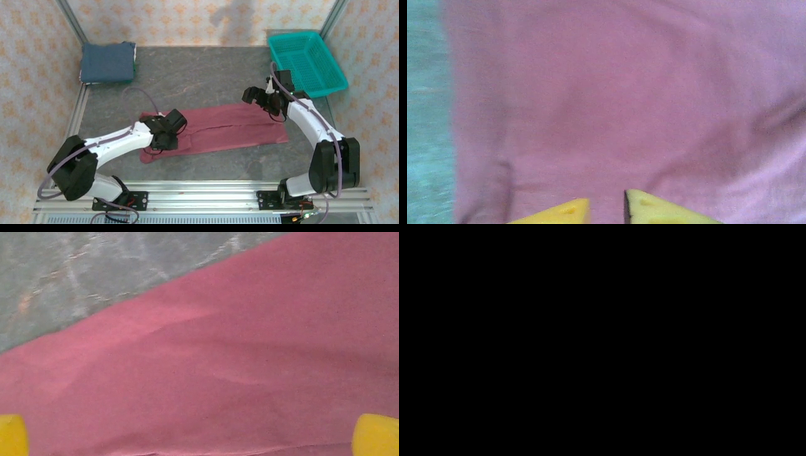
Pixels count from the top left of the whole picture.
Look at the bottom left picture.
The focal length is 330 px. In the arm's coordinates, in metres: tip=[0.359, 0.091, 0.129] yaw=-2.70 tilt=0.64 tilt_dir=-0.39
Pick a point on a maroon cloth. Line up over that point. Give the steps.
Maroon cloth: at (269, 360)
Going straight down, the gripper lands at: (275, 367)
Gap right in the picture ≈ -0.003 m
Gap up in the picture ≈ 0.004 m
Picture right, in the arm's axes = (cos(yaw), sin(yaw)) = (cos(-2.70), sin(-2.70)) = (-0.904, -0.427)
Picture up, in the arm's axes = (-sin(yaw), cos(yaw)) = (0.427, -0.904)
Move = gap right * picture right + gap up * picture up = -0.003 * (-0.904, -0.427) + 0.004 * (0.427, -0.904) = (0.004, -0.002) m
Goal = tip + move = (0.359, 0.091) + (0.004, -0.002) = (0.363, 0.089) m
Distance to move = sqrt(0.004^2 + (-0.002)^2) = 0.004 m
Already lined up (within 0.02 m)? 0.004 < 0.02, so yes
